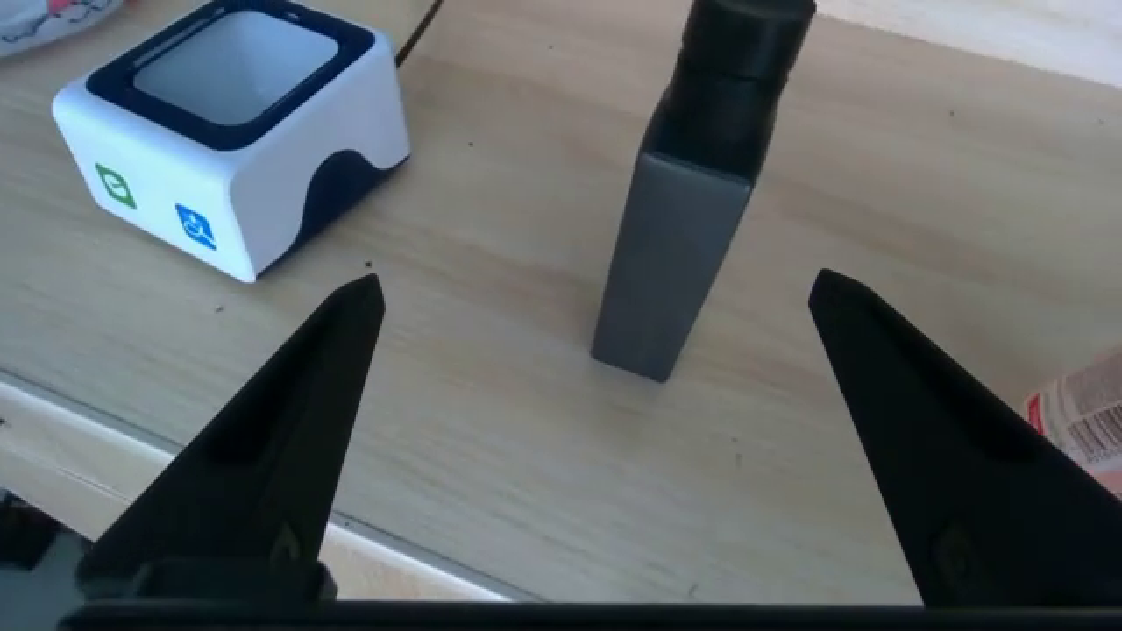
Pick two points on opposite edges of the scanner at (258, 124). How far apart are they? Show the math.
Physical size: about 13.5 cm
Endpoints: (111, 211), (389, 48)
Apparent size = sqrt((389 - 111)^2 + (211 - 48)^2) = 322 px
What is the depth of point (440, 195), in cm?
28.5
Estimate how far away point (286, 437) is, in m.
0.078
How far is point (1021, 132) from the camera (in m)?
0.382
